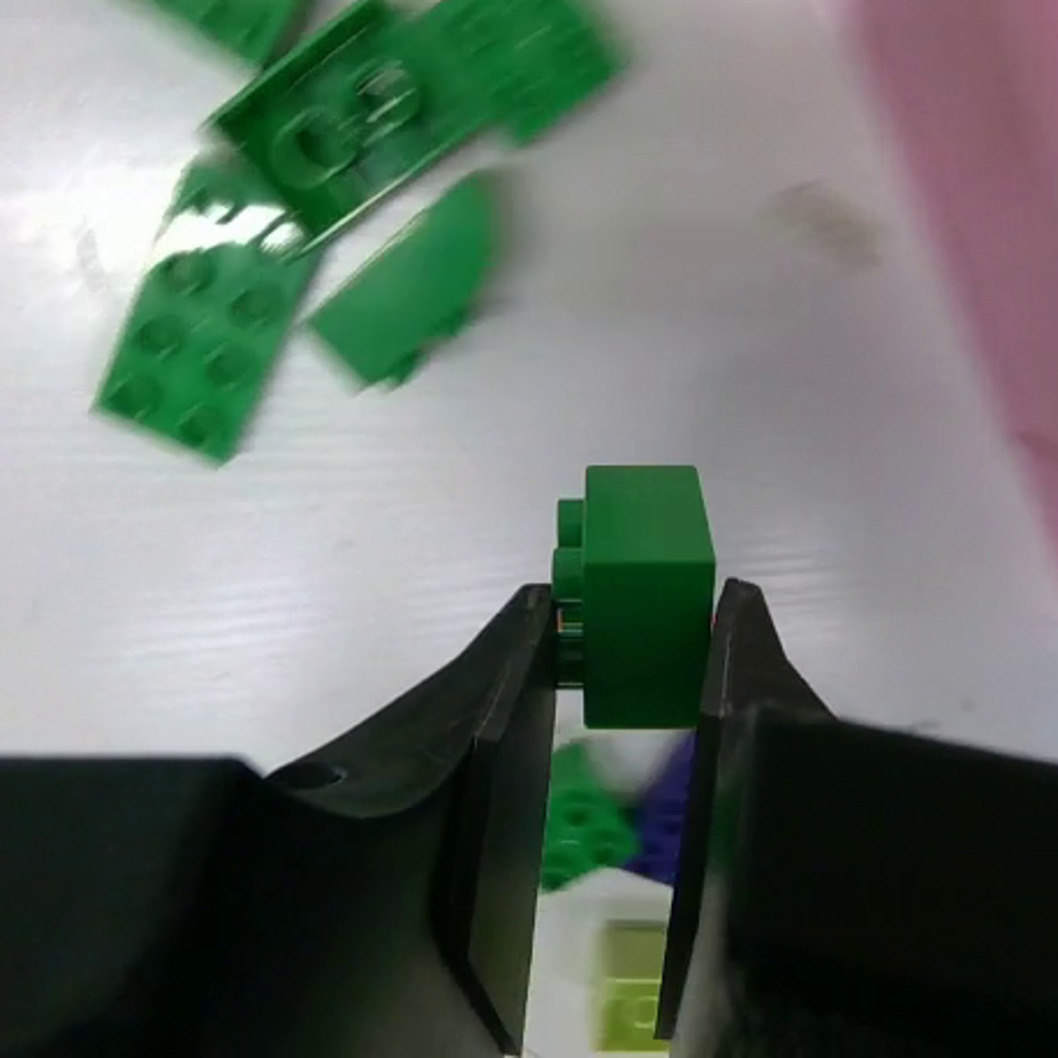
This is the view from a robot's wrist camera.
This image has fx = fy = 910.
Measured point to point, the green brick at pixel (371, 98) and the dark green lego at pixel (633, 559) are 5 inches apart.
